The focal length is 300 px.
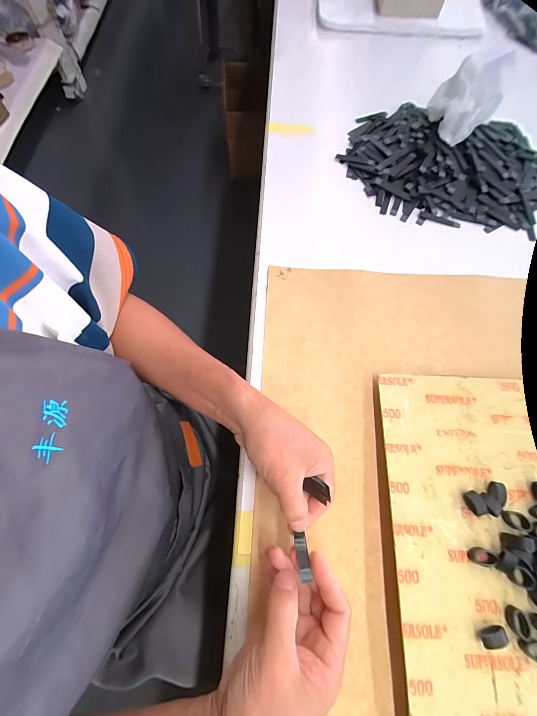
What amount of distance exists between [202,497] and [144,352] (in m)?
0.254

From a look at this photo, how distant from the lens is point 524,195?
0.421 m

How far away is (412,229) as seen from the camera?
1.394ft

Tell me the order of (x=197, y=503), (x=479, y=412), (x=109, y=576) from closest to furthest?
(x=109, y=576), (x=479, y=412), (x=197, y=503)

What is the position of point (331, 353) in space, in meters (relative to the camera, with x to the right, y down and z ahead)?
(0.075, -0.006, 0.357)

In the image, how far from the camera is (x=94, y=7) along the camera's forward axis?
1.330 metres

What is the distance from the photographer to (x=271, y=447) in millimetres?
242

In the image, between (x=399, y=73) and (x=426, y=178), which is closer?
(x=426, y=178)

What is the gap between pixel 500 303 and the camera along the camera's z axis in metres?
0.378

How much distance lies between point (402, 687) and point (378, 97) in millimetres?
971

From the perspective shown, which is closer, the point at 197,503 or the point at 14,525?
the point at 14,525

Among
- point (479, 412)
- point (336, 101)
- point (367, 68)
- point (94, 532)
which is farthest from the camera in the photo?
point (336, 101)

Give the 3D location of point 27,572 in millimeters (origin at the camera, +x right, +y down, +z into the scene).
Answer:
(-133, 118, 164)

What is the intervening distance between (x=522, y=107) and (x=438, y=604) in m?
0.828

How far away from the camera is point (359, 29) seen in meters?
0.541

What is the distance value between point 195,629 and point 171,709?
0.528ft

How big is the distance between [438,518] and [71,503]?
1.001ft

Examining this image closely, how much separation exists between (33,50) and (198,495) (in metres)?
1.874

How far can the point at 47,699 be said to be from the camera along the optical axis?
18.2 centimetres

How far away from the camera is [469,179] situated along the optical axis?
1.387 ft

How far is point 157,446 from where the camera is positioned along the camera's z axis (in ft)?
0.992

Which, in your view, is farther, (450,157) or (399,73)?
(399,73)

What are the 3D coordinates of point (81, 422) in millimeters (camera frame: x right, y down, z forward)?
(-130, 45, 208)
